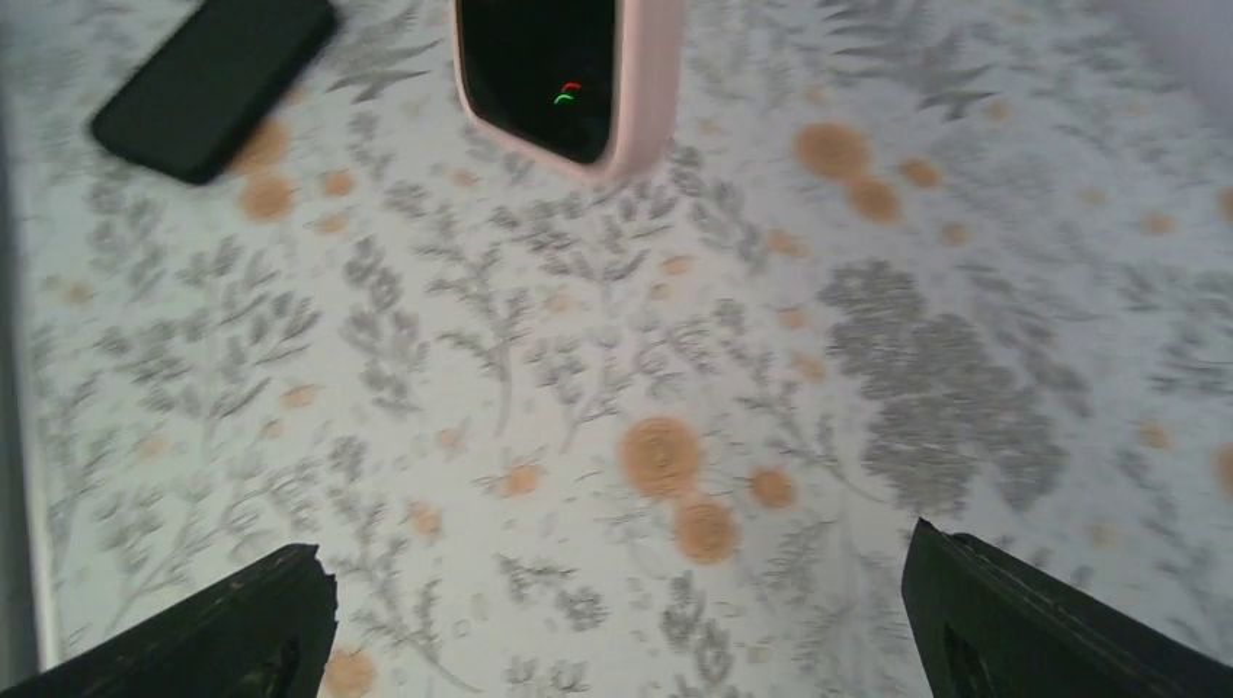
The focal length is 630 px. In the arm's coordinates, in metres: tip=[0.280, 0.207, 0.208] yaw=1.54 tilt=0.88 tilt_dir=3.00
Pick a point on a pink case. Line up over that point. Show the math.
Pink case: pixel (636, 138)
Going straight down, the gripper lands at: (578, 618)
Gap right in the image ≈ -0.001 m
Gap up in the image ≈ 0.069 m
Image right, in the arm's axes = (cos(yaw), sin(yaw)) = (cos(1.54), sin(1.54)) = (0.031, 1.000)
Image up, in the arm's axes = (-sin(yaw), cos(yaw)) = (-1.000, 0.031)
Move = gap right · image right + gap up · image up = -0.001 · (0.031, 1.000) + 0.069 · (-1.000, 0.031) = (-0.069, 0.001) m
Target = tip + move = (0.280, 0.207) + (-0.069, 0.001) = (0.211, 0.208) m
Distance to move = √((-0.069)² + 0.001²) = 0.069 m
Lined up to begin with (within 0.02 m)? 0.069 ≥ 0.02, so no
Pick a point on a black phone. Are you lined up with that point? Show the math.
Black phone: pixel (182, 115)
Going straight down, the gripper lands at: (578, 618)
Gap right in the image ≈ -0.233 m
Gap up in the image ≈ 0.258 m
Image right, in the arm's axes = (cos(yaw), sin(yaw)) = (cos(1.54), sin(1.54)) = (0.031, 1.000)
Image up, in the arm's axes = (-sin(yaw), cos(yaw)) = (-1.000, 0.031)
Move = gap right · image right + gap up · image up = -0.233 · (0.031, 1.000) + 0.258 · (-1.000, 0.031) = (-0.265, -0.225) m
Target = tip + move = (0.280, 0.207) + (-0.265, -0.225) = (0.015, -0.018) m
Distance to move = √((-0.265)² + (-0.225)²) = 0.348 m
Lined up (within 0.02 m)? 0.348 ≥ 0.02, so no
